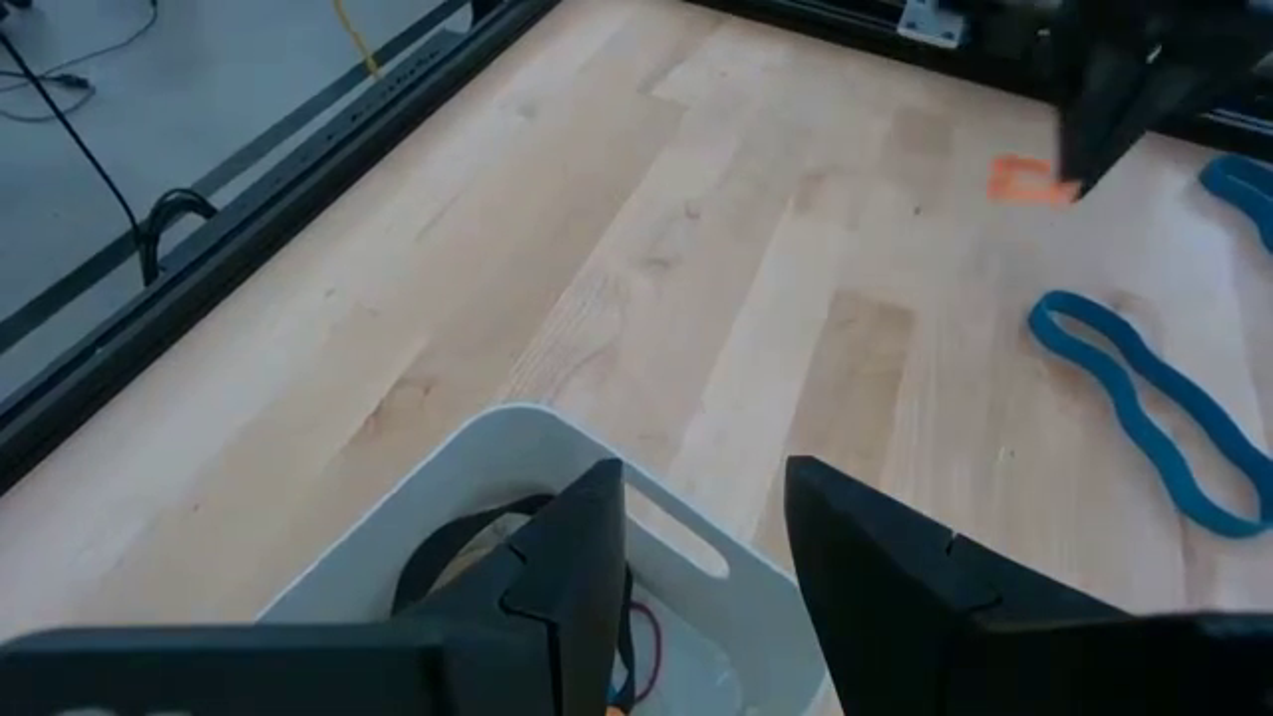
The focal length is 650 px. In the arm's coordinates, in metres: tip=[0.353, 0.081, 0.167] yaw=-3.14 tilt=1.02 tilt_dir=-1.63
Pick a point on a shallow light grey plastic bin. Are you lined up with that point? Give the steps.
Shallow light grey plastic bin: pixel (744, 667)
Spot straight below the gripper: (624, 692)
Offset right in the image: about 0.045 m
Offset up in the image: about 0.008 m
Image right, in the arm's axes = (cos(yaw), sin(yaw)) = (cos(-3.14), sin(-3.14)) = (-1.000, -0.002)
Image up, in the arm's axes = (-sin(yaw), cos(yaw)) = (0.002, -1.000)
Move = offset right * image right + offset up * image up = 0.045 * (-1.000, -0.002) + 0.008 * (0.002, -1.000) = (-0.045, -0.008) m
Target = tip + move = (0.353, 0.081) + (-0.045, -0.008) = (0.308, 0.073) m
Distance to move = sqrt((-0.045)^2 + (-0.008)^2) = 0.046 m
Lined up (within 0.02 m)? 0.046 >= 0.02, so no
